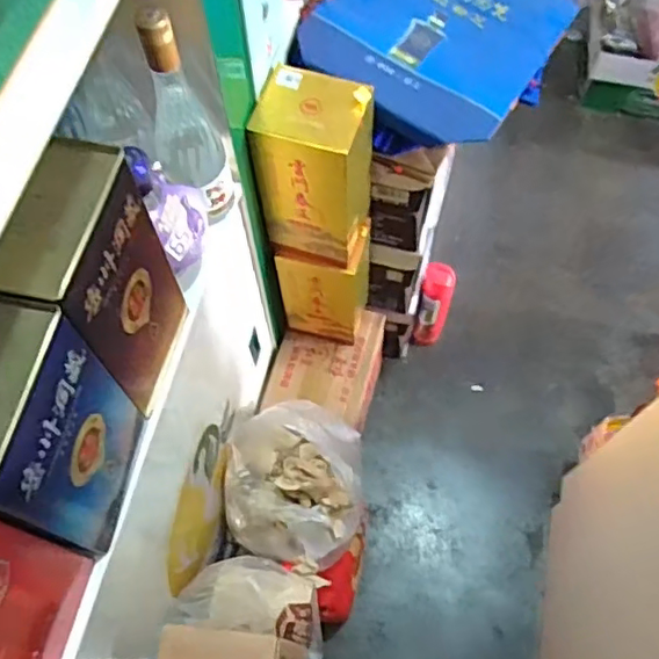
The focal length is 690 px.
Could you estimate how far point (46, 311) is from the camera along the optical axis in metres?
0.504

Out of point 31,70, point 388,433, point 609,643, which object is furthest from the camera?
point 388,433

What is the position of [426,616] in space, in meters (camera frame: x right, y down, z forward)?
(0.191, 0.566, 1.365)

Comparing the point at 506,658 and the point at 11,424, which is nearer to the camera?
the point at 11,424

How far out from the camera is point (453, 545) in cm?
144.3

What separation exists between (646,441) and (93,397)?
72.2 cm

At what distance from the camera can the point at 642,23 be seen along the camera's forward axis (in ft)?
5.933

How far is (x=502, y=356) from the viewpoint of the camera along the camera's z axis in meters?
1.603

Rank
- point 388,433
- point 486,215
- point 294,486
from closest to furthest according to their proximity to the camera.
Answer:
point 294,486 → point 388,433 → point 486,215

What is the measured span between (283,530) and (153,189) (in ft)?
2.100

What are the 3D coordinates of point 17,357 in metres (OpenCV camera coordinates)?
(-0.223, 0.020, 0.497)

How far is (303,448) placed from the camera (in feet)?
3.807

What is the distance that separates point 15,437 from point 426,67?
29.48 inches

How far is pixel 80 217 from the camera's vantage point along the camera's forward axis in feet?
1.753

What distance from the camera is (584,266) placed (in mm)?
1680

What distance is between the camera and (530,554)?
1.437m

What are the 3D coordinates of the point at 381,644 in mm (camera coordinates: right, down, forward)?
(98, 597, 1312)

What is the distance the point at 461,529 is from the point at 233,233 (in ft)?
2.860

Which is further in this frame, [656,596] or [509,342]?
[509,342]

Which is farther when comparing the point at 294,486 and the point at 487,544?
the point at 487,544

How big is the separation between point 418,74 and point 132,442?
2.053 ft

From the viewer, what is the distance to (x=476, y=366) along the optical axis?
5.243ft

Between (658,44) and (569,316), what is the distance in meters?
0.780
